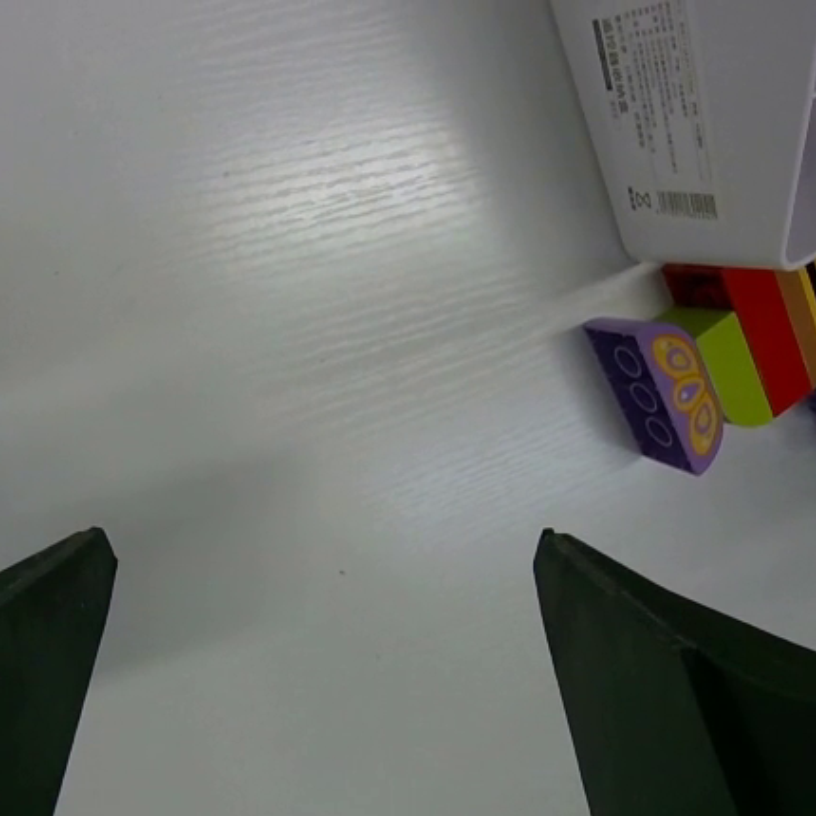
remaining stroke from the gripper tips to the white container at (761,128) = 11 centimeters
the white container left or right of hand = Right
